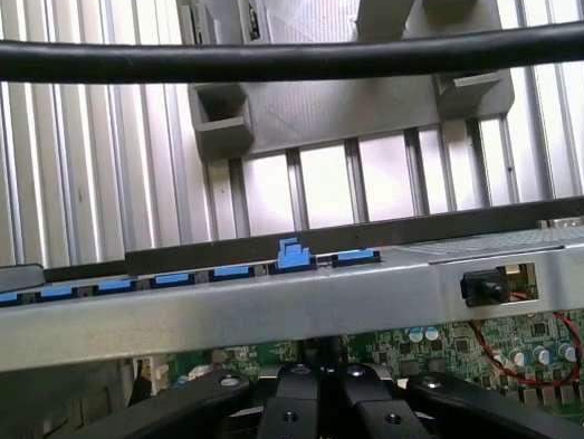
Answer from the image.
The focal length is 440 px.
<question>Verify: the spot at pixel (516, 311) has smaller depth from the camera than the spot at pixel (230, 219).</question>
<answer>yes</answer>
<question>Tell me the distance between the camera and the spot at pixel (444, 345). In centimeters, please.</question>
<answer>It's 26.3 cm away.</answer>
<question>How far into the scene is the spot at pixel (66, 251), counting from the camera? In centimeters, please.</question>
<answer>About 29.8 cm.</answer>
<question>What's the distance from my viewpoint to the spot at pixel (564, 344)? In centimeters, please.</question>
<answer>That's 25.7 cm.</answer>
